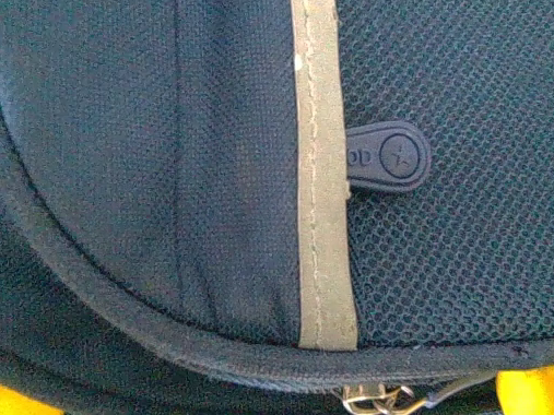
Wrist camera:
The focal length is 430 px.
What's the vertical direction in the image for the gripper to retreat from the bag seen at (153, 253)?
down
Horizontally in the photo, is the path from the zipper slider seen at (384, 401) to the bag seen at (153, 253) to the right or to the left?
left
From the bag seen at (153, 253), is the zipper slider seen at (384, 401) down or up in the frame?
down
